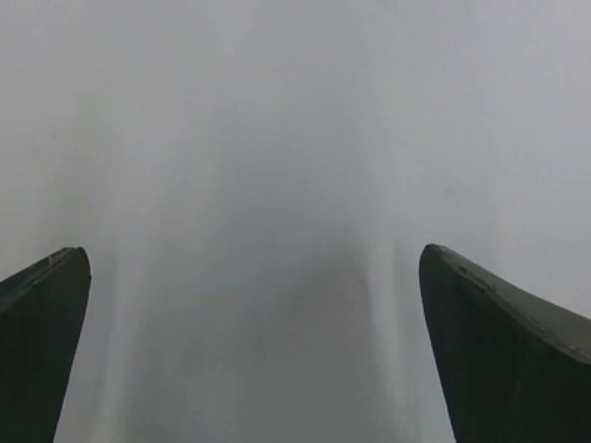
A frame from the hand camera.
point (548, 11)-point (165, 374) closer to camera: point (165, 374)
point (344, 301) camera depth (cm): 18.0
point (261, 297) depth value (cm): 17.9
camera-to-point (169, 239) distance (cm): 18.4
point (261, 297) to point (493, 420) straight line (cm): 8.5
